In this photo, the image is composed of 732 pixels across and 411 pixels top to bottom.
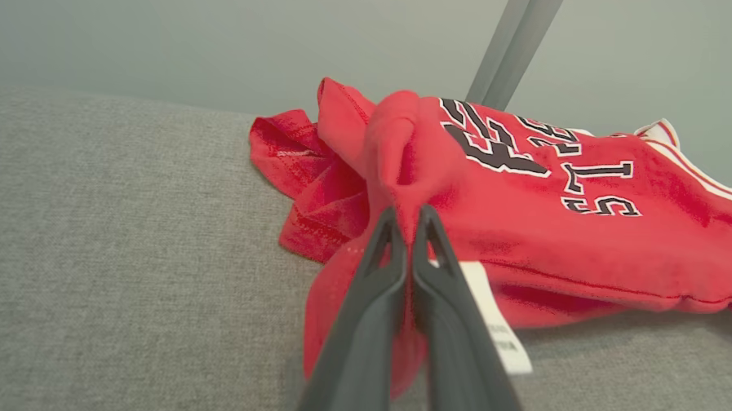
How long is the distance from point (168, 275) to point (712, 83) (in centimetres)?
80.1

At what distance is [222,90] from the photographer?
534 mm

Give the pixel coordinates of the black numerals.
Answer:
(499, 154)

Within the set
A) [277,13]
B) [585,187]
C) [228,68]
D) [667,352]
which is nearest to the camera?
[667,352]

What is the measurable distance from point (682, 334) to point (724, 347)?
28 millimetres

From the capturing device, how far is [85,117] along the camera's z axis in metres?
0.228

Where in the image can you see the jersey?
(585, 234)

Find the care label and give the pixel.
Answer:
(495, 316)

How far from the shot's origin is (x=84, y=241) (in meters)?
0.165

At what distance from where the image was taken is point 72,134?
213 millimetres

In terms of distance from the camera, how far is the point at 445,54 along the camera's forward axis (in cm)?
52.8

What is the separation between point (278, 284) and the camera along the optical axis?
0.171m

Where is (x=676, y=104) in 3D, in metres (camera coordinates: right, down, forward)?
(0.515, -0.167, 0.615)

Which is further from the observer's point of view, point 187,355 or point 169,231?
point 169,231

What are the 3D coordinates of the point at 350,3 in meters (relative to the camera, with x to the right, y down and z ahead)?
(-0.018, -0.244, 0.473)

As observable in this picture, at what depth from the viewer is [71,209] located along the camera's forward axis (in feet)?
0.576

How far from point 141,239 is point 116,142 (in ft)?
0.246

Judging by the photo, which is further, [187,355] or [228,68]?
[228,68]

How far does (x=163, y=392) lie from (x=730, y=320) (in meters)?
0.302

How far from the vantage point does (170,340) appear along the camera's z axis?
14.4 centimetres
